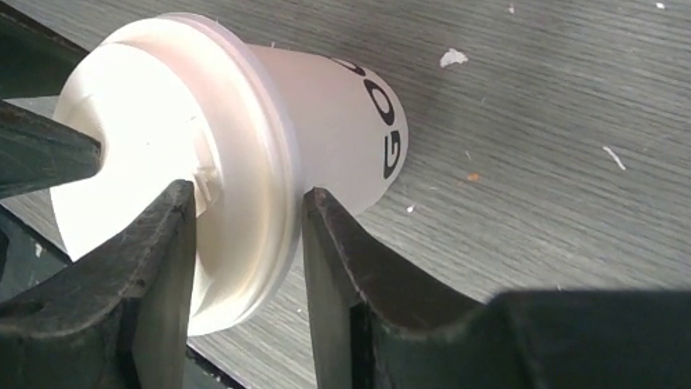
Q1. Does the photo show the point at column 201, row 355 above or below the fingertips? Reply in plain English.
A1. In the photo, the point at column 201, row 355 is below the fingertips.

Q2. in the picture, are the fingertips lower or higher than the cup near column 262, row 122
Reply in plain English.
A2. In the picture, the fingertips appear lower than the cup near column 262, row 122.

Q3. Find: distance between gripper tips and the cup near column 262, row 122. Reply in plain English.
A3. That's about 2.1 centimeters.

